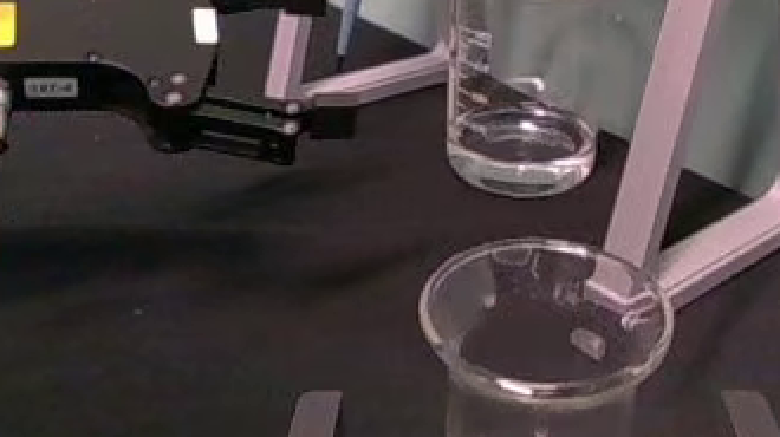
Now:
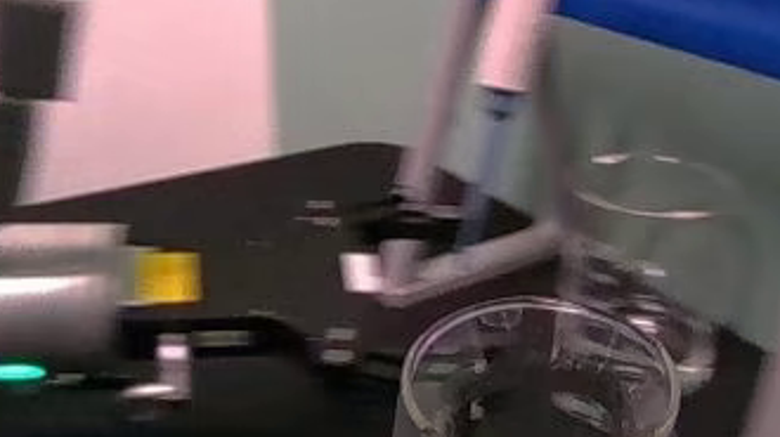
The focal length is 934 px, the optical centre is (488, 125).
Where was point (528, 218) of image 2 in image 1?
[423, 47]
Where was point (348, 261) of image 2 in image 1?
[197, 18]
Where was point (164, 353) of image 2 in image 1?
out of view
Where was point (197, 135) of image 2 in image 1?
out of view
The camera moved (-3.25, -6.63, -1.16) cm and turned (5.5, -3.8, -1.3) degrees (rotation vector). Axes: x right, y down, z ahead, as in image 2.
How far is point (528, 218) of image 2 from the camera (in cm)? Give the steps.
In image 1: (423, 47)
Lens distortion: small
Corrected for the turn = (423, 47) rotated by (-5.5, 3.8, 1.3) degrees = (486, 136)
Disparity in y = 136 - 218 = -82 px
Pixels from centre = 136 - 125 = 11 px
Depth = (focal length * move down - pixels from centre * move ahead) / disparity = (934 * (-6.63) - 11 * (-1.16)) / (-82) = (-6192.42 - (-12.76)) / (-82) = -6179.66 / (-82) = 75.4 cm
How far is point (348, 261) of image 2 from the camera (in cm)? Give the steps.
In image 1: (197, 18)
Lens distortion: small
Corrected for the turn = (197, 18) rotated by (-5.5, 3.8, 1.3) degrees = (267, 104)
Disparity in y = 104 - 261 = -157 px
Pixels from centre = 104 - 125 = -21 px
Depth = (focal length * move down - pixels from centre * move ahead) / disparity = (934 * (-6.63) - (-21) * (-1.16)) / (-157) = (-6192.42 - 24.36) / (-157) = -6216.78 / (-157) = 39.6 cm
